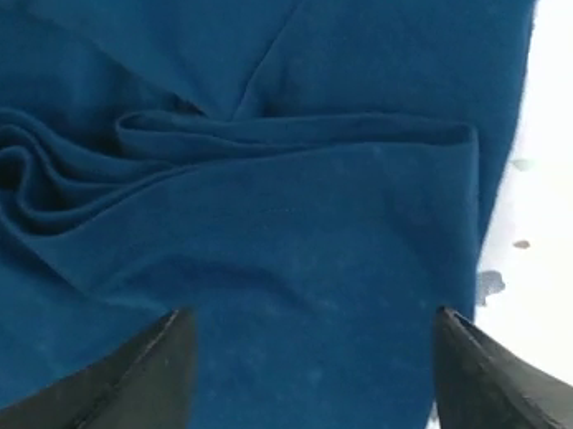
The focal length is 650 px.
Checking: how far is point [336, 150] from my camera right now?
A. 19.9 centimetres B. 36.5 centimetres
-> A.
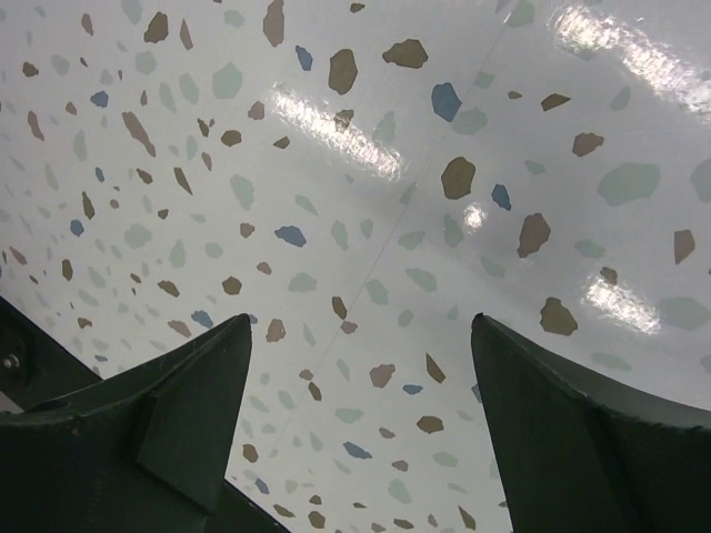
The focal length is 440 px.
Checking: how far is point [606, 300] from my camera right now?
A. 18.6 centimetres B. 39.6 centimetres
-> A.
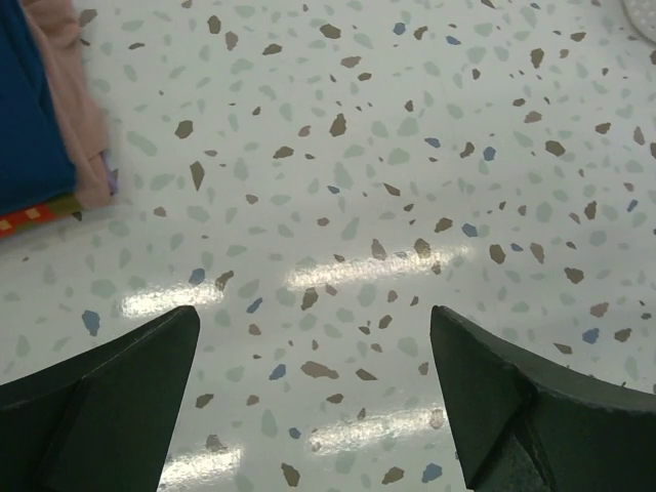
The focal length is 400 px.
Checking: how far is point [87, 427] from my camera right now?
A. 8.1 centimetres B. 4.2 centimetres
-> A.
